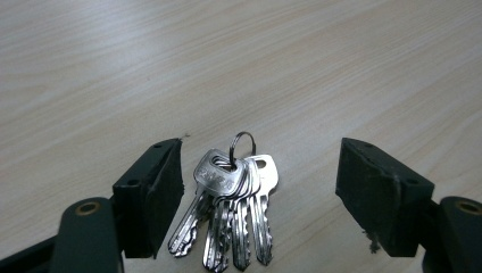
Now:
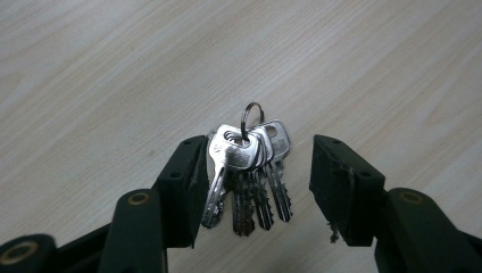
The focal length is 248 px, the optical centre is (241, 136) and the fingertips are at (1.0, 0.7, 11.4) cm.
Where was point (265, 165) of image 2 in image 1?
[250, 197]
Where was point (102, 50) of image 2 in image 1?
[122, 77]
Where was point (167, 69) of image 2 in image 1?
[174, 99]
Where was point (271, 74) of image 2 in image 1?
[269, 115]
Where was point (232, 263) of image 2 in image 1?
out of view
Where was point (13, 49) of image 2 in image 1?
[49, 67]
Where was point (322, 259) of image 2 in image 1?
out of view
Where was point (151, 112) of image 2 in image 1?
[149, 132]
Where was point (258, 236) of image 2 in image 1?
out of view
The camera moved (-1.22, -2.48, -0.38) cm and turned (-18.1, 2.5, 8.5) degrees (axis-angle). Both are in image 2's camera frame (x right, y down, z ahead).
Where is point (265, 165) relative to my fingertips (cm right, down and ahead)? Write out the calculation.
In image 1: (250, 197)
Lens distortion: small
With the camera's turn undone = (250, 197) rotated by (18.1, -2.5, -8.5) degrees = (242, 117)
Disparity in y = 117 − 165 = -48 px
Pixels from centre = 117 − 136 = -19 px
Depth = (focal length × move down − pixels from centre × move ahead) ÷ disparity = (248 × (-2.48) − (-19) × (-0.38)) ÷ (-48) = (-615.04 − 7.22) ÷ (-48) = -622.26 ÷ (-48) = 13.0 cm
Right of the camera = (x − centre x) × depth ÷ focal length = (265 − 241) × 13.0 ÷ 248 = 1.3 cm
Down from the camera = (y − centre y) × depth ÷ focal length = (165 − 136) × 13.0 ÷ 248 = 1.5 cm
Offset = (right, down, depth) − fingertips = (1.3, 1.5, 13.0) − (1.0, 0.7, 11.4) = (0.3, 0.8, 1.6) cm
Between the fingers? maybe
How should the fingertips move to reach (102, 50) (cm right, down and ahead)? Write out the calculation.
In image 1: (122, 77)
Lens distortion: small
With the camera's turn undone = (122, 77) rotated by (18.1, -2.5, -8.5) degrees = (77, 5)
Disparity in y = 5 − 50 = -45 px
Pixels from centre = 5 − 136 = -131 px
Depth = (focal length × move down − pixels from centre × move ahead) ÷ disparity = (248 × (-2.48) − (-131) × (-0.38)) ÷ (-45) = (-615.04 − 49.78) ÷ (-45) = -664.82 ÷ (-45) = 14.8 cm
Right of the camera = (x − centre x) × depth ÷ focal length = (102 − 241) × 14.8 ÷ 248 = -8.3 cm
Down from the camera = (y − centre y) × depth ÷ focal length = (50 − 136) × 14.8 ÷ 248 = -5.1 cm
Offset = (right, down, depth) − fingertips = (-8.3, -5.1, 14.8) − (1.0, 0.7, 11.4) = (-9.3, -5.8, 3.4) cm
Between the fingers? no
